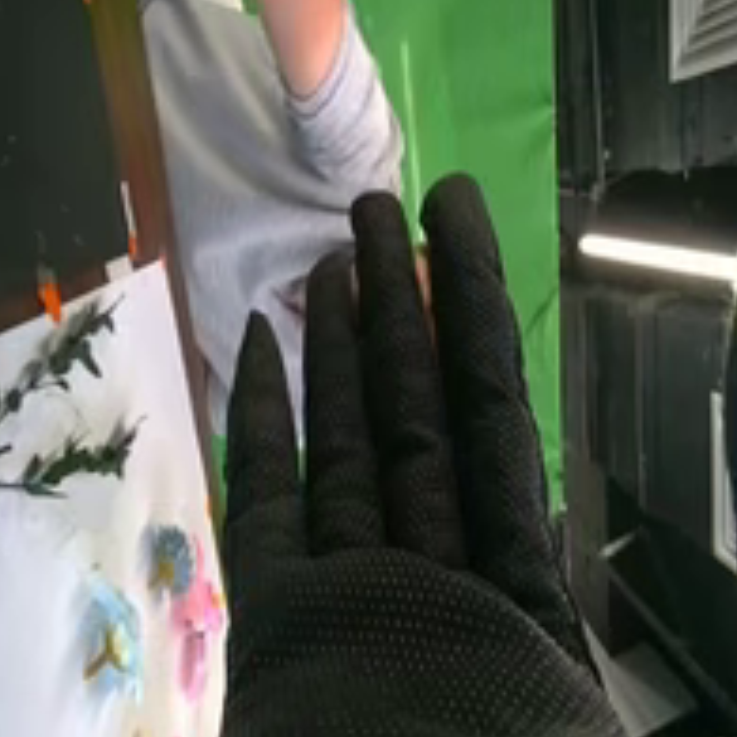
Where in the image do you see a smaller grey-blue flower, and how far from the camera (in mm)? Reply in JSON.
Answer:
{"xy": [168, 557], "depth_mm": 291}

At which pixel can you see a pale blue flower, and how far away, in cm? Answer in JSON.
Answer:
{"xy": [111, 640], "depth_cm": 22.1}

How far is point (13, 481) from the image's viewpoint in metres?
0.185

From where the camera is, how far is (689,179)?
191.0 centimetres

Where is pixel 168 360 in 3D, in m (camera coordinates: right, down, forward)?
(-0.166, -0.004, 0.357)

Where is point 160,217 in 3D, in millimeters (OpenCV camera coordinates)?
(-184, -75, 382)

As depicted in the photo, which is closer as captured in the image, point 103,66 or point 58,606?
point 58,606

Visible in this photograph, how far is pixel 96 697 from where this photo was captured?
0.220 m

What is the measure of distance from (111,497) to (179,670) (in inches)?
3.99

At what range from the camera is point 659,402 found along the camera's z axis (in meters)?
2.042

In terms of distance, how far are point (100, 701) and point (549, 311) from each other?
1.454 m

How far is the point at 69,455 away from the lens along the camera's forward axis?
220mm

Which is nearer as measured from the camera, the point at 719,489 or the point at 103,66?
the point at 103,66

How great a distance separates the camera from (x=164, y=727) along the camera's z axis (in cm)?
28.4

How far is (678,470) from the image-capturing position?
200.5 cm

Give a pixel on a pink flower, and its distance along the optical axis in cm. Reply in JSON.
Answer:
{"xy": [198, 621], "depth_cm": 32.9}

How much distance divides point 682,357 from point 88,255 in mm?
2295

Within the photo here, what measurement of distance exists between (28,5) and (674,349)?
2.335 m

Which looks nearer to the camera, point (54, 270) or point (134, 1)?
point (54, 270)

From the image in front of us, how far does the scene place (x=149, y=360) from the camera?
326mm
